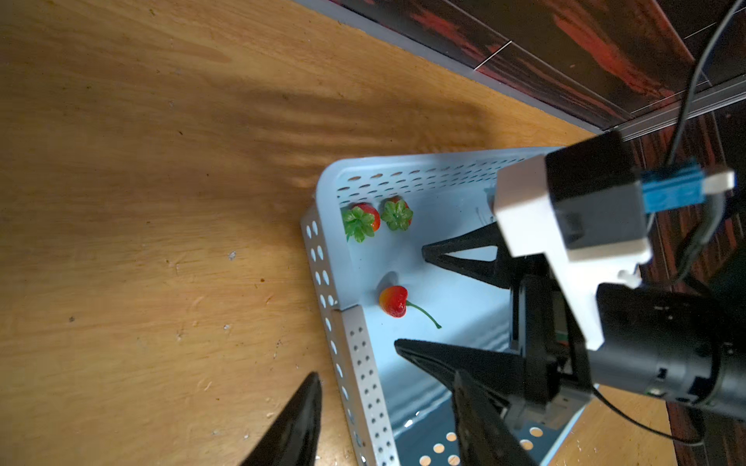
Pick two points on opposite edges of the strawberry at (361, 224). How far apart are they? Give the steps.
Physical size ≈ 2.7 cm
Edges: (352, 206), (367, 236)
Size in the image = sqrt((367 - 352)^2 + (236 - 206)^2) = 34 px
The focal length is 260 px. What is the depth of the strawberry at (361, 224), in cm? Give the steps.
Distance from the camera = focal length * physical size / size in the image = 260 * 2.7 / 34 = 20.6 cm
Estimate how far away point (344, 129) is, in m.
0.235
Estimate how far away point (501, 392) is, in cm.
13.7
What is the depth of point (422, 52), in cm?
32.0
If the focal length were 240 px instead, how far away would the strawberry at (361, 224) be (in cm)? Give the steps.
Distance from the camera = focal length * physical size / size in the image = 240 * 2.7 / 34 = 19.1 cm
